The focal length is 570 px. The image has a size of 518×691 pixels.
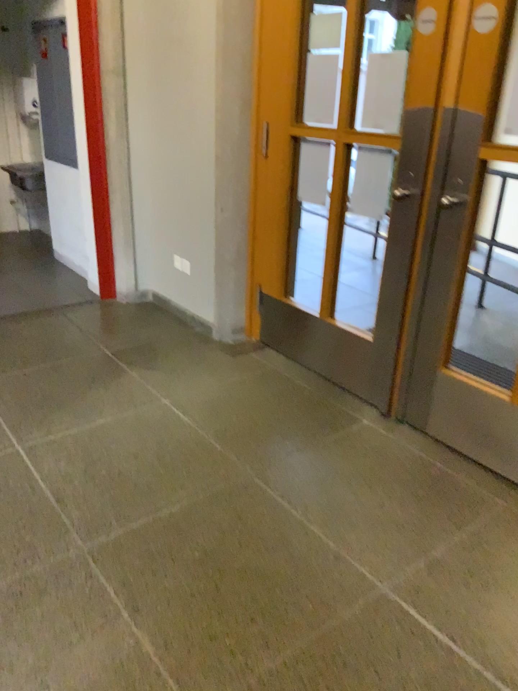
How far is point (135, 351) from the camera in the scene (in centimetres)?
328

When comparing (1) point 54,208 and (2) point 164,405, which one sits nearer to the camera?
(2) point 164,405

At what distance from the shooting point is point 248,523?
2.00 metres

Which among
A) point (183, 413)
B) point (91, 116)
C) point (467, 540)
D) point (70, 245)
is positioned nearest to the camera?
point (467, 540)

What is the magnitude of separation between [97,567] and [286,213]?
6.40 feet

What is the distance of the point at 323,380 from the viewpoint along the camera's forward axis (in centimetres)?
302

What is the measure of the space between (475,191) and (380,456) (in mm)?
1110

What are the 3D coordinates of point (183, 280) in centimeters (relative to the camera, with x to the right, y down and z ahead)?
(-48, -37, 372)

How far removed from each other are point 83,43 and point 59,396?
218 centimetres

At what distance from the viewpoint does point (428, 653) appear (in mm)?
1550

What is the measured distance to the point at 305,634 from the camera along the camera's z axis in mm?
1592

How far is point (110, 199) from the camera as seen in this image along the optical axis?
3.76 m

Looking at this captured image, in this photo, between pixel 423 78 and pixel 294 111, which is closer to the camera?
pixel 423 78

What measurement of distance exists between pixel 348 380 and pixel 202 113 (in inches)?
65.1

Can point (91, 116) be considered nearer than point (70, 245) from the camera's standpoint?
Yes

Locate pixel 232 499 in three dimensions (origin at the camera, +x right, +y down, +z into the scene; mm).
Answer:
(-95, 592, 2109)

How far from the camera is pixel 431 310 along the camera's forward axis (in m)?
2.36

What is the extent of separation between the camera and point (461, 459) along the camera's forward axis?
7.86 feet

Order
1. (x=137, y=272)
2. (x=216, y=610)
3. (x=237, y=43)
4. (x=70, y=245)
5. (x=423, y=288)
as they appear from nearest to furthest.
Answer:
(x=216, y=610), (x=423, y=288), (x=237, y=43), (x=137, y=272), (x=70, y=245)

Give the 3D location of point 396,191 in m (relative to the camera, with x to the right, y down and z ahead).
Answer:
(0.58, -0.61, 2.41)

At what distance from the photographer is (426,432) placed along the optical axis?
2529 mm

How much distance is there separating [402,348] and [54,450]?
155cm

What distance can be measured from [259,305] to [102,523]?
1701 millimetres
